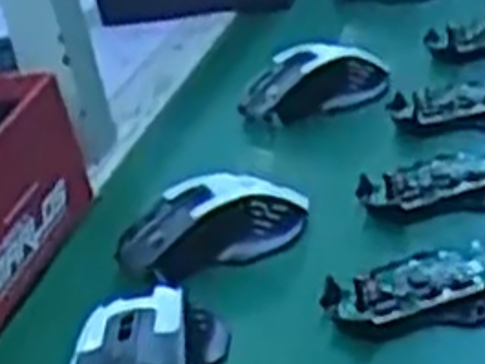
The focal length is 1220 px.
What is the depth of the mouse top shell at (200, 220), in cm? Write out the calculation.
Edge pixels: (115, 253), (309, 202)
Actual span ≈ 11.7 cm
Span in pixels = √((309 - 115)² + (253 - 202)²) = 201 px
Depth = focal length × actual span / span in pixels = 1220 × 11.7 / 201 = 71.0 cm
